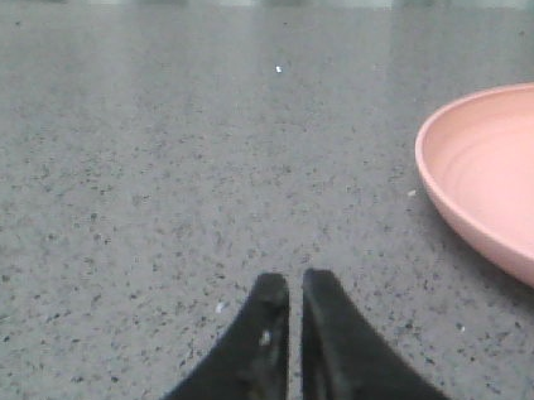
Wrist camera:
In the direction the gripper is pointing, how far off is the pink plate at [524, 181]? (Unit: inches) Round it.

about 7in

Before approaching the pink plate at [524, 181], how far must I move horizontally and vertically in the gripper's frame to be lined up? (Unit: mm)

116mm right and 41mm down

